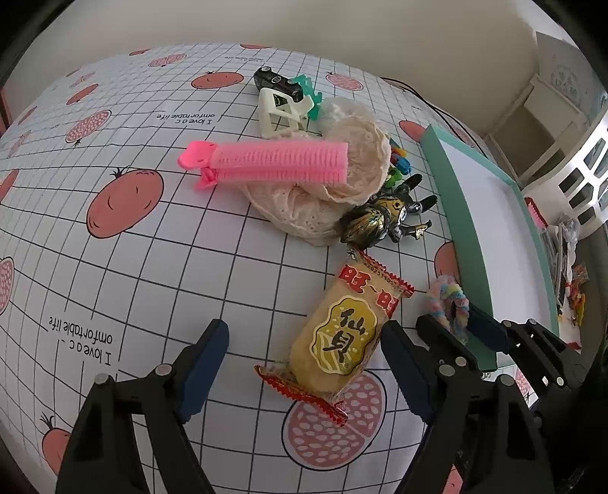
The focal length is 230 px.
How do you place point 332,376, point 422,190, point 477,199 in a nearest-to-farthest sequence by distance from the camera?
point 332,376 → point 422,190 → point 477,199

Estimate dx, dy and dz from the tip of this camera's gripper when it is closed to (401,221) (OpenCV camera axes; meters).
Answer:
(0.064, -0.060, 0.009)

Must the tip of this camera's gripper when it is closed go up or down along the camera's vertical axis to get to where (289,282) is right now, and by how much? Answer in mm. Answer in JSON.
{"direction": "up", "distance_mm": 23}

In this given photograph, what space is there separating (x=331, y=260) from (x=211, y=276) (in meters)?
0.071

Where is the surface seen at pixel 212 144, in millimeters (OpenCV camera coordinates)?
(-55, -71, 121)

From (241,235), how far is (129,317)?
0.081 m

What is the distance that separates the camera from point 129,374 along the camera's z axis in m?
0.087

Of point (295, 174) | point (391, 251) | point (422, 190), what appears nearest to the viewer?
point (295, 174)

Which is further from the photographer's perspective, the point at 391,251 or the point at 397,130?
the point at 397,130

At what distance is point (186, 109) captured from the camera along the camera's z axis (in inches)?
6.71

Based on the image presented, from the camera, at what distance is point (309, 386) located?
0.093 m

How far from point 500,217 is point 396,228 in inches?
9.09

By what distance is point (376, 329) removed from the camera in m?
0.106

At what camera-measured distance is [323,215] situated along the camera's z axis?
0.130 m

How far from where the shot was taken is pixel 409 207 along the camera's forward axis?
14.5 centimetres

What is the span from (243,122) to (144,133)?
9.2cm

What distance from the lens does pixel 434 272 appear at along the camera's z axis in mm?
160

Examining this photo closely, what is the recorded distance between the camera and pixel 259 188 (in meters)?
0.129

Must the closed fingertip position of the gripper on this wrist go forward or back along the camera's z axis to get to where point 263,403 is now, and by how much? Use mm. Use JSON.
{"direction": "back", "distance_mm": 30}

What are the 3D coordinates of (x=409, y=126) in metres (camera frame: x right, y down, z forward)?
(0.141, -0.179, 0.250)

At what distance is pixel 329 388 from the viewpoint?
93 millimetres

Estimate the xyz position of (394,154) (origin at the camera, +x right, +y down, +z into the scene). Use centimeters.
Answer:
(7.2, -8.4, 16.0)

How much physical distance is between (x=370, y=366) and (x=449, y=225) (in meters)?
0.150

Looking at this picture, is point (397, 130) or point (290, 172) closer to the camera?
point (290, 172)

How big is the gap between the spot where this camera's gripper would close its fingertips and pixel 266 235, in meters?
0.055

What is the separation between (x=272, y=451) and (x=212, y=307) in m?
0.083

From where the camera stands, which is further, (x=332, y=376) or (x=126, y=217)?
(x=126, y=217)
